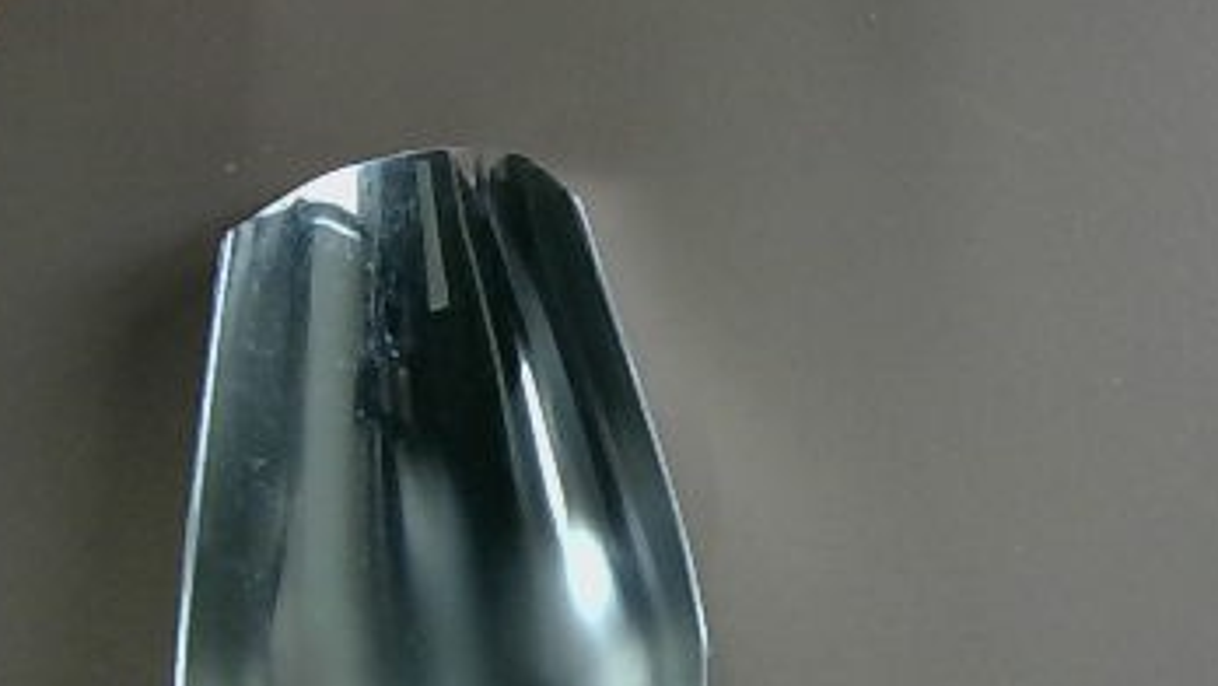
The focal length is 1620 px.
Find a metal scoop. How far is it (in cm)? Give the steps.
Location: (439, 600)
Edges: (182, 573), (696, 597)
Apparent span = sqrt((696 - 182)**2 + (597 - 573)**2) = 515 px
Actual span ~ 9.5 cm
Depth = focal length * actual span / apparent span = 1620 * 9.5 / 515 = 29.9 cm
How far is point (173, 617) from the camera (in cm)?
33.1
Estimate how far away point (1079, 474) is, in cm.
32.8
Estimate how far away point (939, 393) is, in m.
0.328
